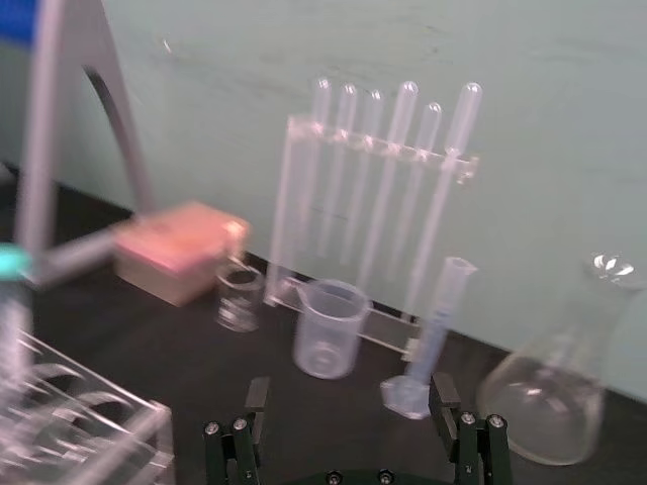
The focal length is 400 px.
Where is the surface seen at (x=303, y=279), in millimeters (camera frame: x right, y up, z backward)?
(-27, -35, -462)

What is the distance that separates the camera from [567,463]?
0.967 ft

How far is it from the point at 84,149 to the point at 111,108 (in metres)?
0.660

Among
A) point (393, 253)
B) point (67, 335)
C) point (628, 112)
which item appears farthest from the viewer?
point (393, 253)

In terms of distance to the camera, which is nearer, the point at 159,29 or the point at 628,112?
the point at 628,112

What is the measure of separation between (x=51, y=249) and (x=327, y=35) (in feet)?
1.586

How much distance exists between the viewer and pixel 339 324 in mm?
307

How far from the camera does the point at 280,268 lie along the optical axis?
0.408m

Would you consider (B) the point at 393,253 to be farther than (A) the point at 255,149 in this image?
No

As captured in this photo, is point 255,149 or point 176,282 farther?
point 255,149

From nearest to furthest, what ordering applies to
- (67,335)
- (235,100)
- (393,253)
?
(67,335)
(393,253)
(235,100)

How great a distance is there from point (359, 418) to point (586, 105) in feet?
1.592

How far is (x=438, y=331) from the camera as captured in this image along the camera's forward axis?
0.297 metres

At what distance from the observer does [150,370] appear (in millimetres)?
313

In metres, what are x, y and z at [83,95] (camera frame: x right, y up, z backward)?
(-0.542, 0.342, -0.876)

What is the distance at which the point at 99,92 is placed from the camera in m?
0.382

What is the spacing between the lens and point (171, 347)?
338 mm

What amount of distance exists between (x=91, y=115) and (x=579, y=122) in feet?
3.108

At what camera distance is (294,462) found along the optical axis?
0.266m

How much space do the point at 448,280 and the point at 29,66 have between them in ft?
3.555

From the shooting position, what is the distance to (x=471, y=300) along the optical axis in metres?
0.664

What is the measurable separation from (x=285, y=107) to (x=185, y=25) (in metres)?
0.241

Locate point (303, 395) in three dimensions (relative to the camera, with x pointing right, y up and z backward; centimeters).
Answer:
(-1.9, -11.7, -31.7)
